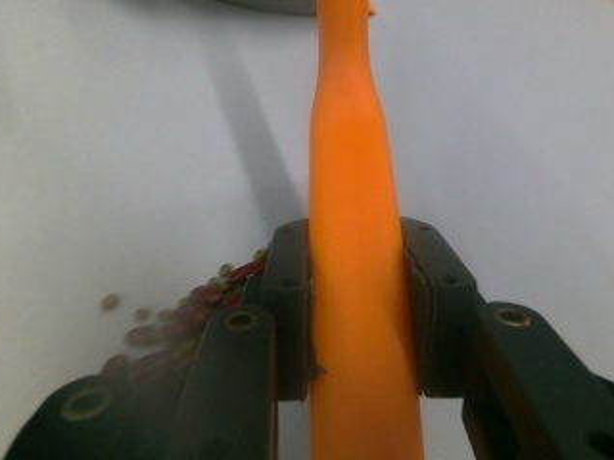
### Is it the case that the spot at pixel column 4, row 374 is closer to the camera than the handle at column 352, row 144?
No.

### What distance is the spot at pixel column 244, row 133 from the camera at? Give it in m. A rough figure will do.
0.19

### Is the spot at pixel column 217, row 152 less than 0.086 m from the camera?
No.

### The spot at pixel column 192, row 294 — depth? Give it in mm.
153

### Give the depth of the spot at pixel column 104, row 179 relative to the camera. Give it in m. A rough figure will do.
0.17

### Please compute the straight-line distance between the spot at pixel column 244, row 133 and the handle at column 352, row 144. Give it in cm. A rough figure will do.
11

